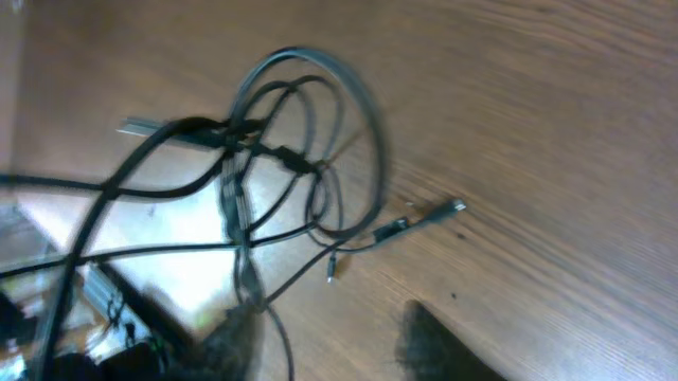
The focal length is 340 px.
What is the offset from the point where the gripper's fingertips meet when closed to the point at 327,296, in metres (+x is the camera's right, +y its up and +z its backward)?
(-0.008, -0.078, -0.265)

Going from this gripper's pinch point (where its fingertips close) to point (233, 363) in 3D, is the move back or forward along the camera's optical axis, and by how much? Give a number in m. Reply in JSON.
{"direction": "back", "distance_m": 0.019}

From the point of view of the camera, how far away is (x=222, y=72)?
405mm

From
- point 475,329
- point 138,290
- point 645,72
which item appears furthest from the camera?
point 138,290

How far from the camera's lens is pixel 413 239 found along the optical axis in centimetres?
31.1

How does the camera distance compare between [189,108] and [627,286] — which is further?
[189,108]

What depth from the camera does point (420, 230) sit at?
308 mm

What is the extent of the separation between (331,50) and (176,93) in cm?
23.2

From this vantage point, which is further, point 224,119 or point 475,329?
point 224,119

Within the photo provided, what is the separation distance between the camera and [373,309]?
33.6 centimetres

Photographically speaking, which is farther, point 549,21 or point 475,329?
point 475,329

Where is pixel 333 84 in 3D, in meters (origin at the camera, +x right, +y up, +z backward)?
(-0.003, 0.104, -0.338)

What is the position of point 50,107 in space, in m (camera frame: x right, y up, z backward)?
(-0.509, 0.147, -0.607)

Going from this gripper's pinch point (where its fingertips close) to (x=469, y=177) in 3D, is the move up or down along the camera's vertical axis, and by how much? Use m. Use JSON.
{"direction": "up", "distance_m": 0.045}

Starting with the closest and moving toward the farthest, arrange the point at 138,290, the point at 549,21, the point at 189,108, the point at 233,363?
1. the point at 233,363
2. the point at 549,21
3. the point at 189,108
4. the point at 138,290

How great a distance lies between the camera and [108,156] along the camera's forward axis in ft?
1.744

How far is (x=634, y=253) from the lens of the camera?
23.7cm

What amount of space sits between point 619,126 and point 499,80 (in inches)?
3.39

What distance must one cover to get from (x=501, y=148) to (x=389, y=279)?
6.02 inches

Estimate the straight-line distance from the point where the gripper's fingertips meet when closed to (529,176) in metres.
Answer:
0.230

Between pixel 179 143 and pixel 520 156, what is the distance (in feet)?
1.293

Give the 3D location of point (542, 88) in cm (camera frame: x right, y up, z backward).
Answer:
(15.5, 7.6, -25.5)

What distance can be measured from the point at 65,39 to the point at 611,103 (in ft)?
2.451

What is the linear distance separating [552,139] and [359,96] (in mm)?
164

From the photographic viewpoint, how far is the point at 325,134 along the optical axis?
1.135ft

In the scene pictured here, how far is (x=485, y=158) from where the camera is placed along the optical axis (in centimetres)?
27.7

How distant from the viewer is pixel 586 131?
244 millimetres
